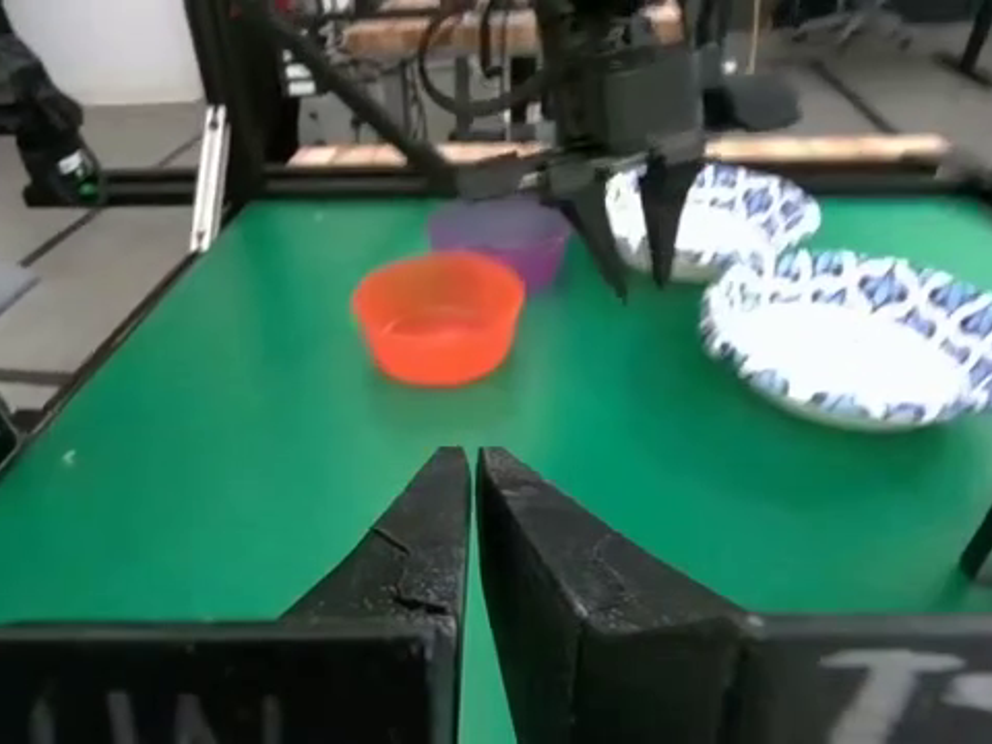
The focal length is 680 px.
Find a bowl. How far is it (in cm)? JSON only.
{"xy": [439, 302], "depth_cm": 54.9}
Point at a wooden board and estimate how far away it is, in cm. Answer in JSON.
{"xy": [881, 147], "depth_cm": 74.2}
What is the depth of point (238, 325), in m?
0.57
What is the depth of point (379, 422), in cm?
44.9
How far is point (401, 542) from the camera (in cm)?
7.3
